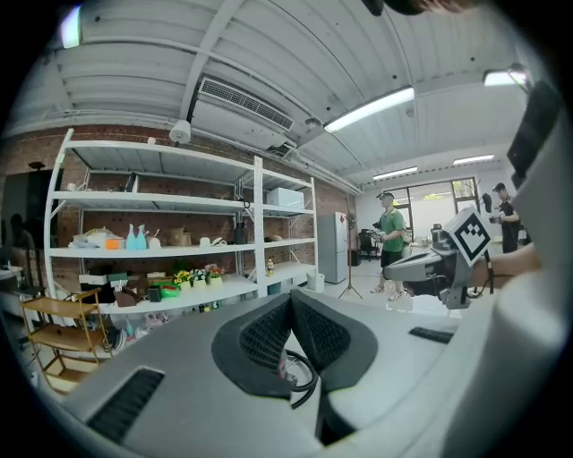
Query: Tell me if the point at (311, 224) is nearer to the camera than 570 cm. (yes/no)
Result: yes
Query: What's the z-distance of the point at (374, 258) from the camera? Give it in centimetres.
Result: 466.7 cm
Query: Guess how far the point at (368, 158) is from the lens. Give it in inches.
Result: 116.9 in
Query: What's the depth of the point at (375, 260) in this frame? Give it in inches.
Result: 171.3 in
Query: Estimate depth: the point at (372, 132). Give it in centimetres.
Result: 199.8 cm
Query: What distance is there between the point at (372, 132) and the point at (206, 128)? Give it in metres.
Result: 2.765 m
